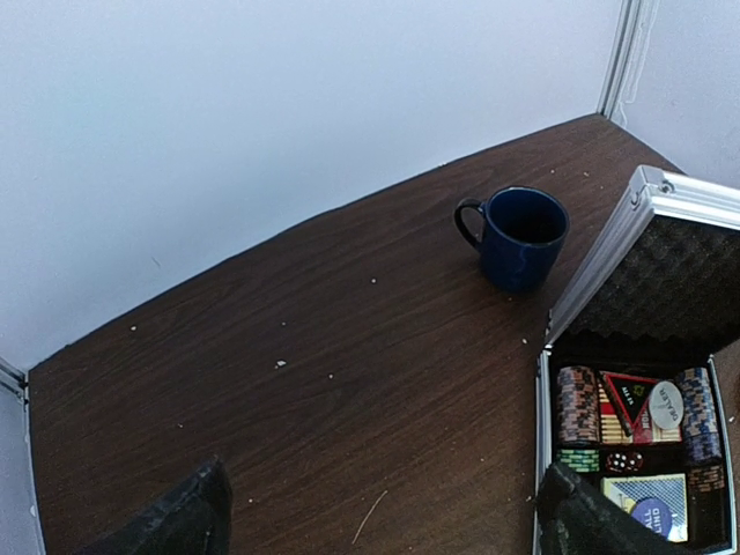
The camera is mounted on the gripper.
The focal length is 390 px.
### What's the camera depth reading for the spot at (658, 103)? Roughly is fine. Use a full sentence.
The spot at (658, 103) appears at a camera distance of 58 cm.

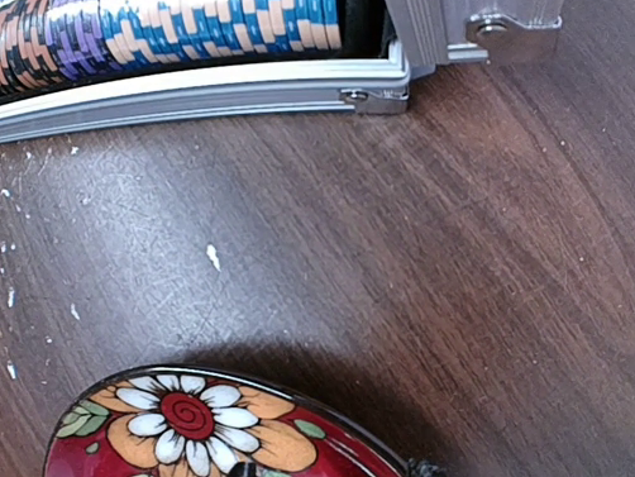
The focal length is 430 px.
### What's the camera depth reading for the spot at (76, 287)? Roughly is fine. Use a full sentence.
The spot at (76, 287) appears at a camera distance of 15 cm.

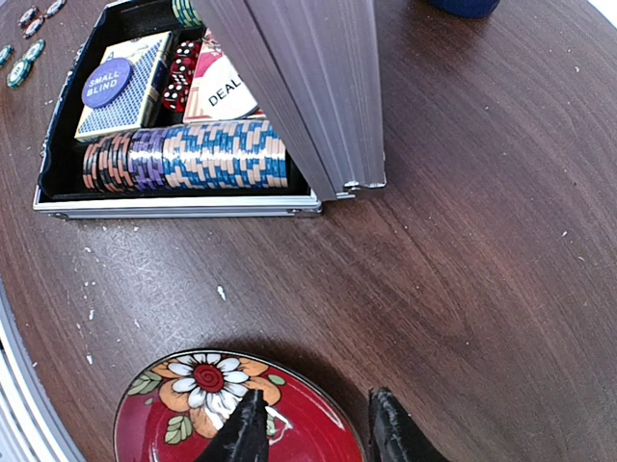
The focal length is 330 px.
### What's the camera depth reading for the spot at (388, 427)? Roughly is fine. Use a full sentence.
The spot at (388, 427) appears at a camera distance of 7 cm.

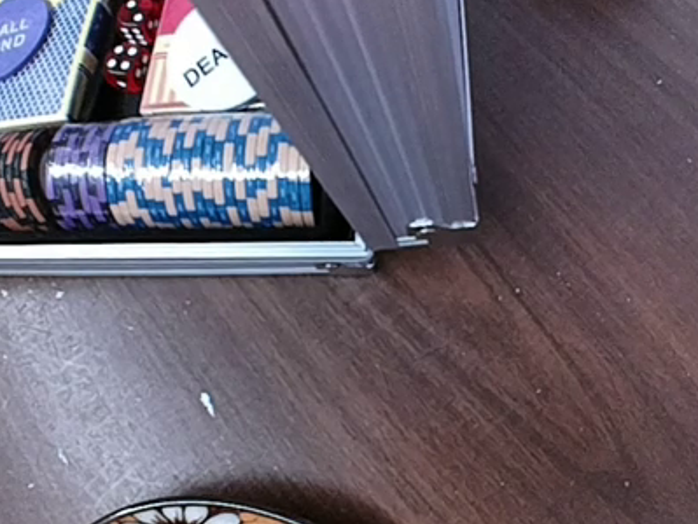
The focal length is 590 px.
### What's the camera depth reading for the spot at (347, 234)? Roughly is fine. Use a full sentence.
The spot at (347, 234) appears at a camera distance of 19 cm.

